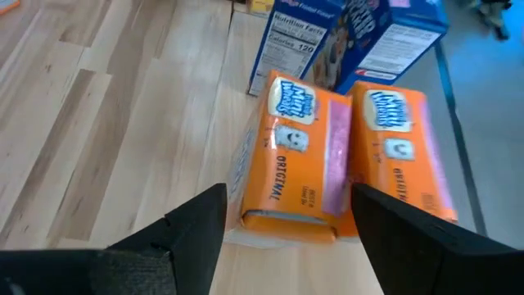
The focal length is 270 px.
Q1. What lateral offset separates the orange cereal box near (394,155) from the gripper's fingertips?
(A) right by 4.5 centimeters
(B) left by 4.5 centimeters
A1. A

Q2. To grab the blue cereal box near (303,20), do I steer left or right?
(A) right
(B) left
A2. A

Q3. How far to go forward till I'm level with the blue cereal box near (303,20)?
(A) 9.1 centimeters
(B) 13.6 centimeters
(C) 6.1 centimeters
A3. A

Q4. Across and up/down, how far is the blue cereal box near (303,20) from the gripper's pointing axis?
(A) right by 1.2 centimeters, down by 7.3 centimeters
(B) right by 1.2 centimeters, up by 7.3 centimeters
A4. B

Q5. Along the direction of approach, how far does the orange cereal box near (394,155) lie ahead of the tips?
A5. 1.3 centimeters

